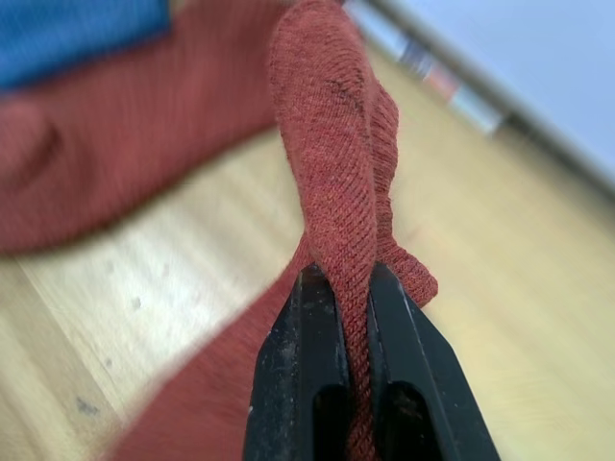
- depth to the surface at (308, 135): 0.100 m
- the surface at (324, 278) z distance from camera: 0.081 m
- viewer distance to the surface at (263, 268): 0.154 m
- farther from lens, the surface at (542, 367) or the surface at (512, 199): the surface at (512, 199)
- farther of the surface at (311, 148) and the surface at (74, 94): the surface at (74, 94)
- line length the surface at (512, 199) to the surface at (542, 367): 0.076 m
